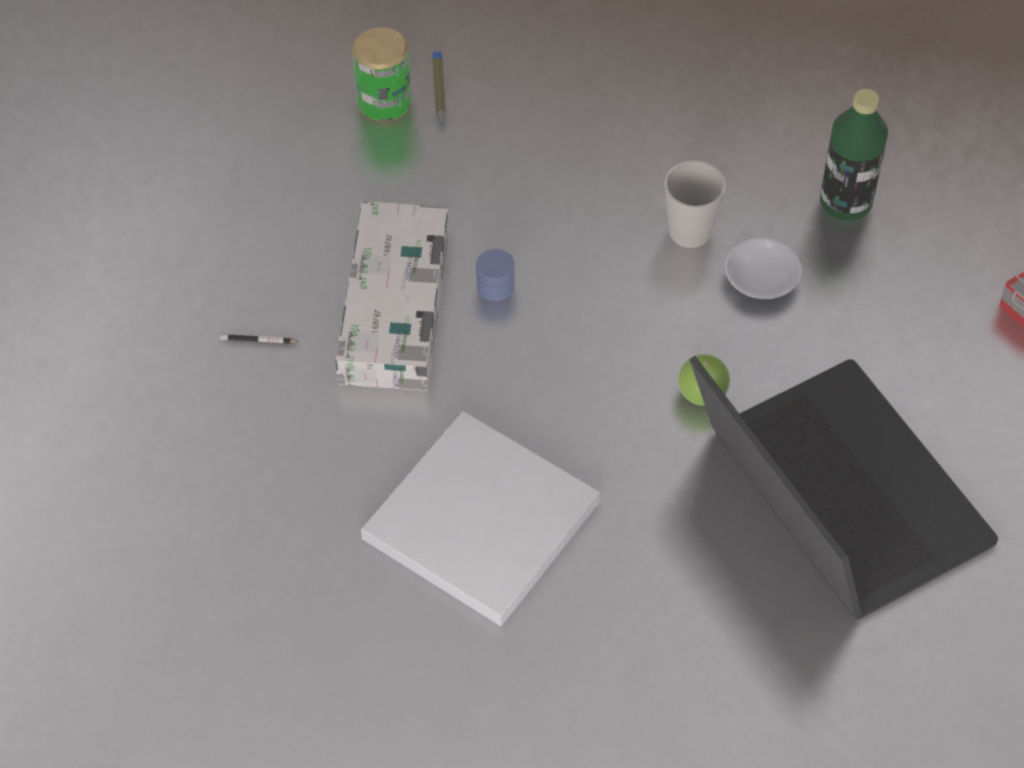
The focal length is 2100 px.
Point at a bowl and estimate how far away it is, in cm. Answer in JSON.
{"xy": [763, 268], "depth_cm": 267.6}
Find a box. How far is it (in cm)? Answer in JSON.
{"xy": [393, 296], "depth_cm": 259.5}
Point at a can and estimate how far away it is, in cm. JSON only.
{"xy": [382, 73], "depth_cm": 274.3}
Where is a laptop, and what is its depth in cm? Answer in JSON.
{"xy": [851, 484], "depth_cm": 248.3}
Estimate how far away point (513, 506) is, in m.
2.455
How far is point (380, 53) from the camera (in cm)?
274.5
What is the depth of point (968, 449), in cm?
252.5
